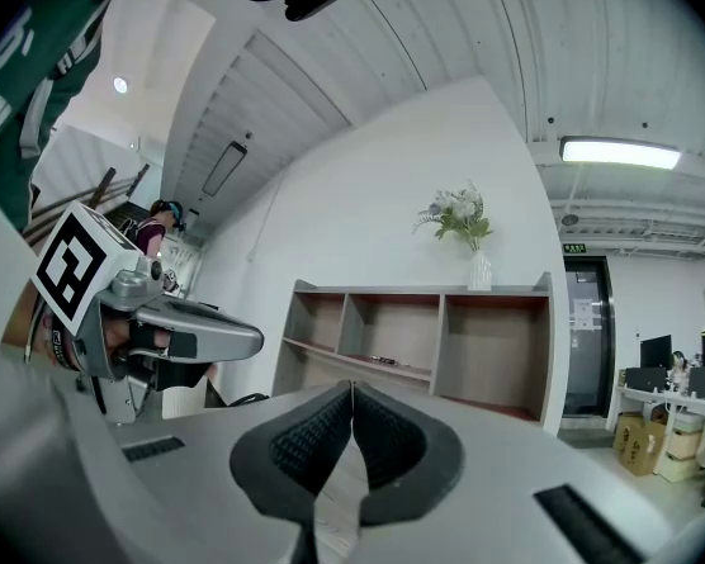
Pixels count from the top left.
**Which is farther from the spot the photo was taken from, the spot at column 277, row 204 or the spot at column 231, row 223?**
the spot at column 231, row 223

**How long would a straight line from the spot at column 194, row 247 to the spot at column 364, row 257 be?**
4.84 m

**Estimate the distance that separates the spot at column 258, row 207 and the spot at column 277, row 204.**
0.56 m

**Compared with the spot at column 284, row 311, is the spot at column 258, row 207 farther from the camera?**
yes

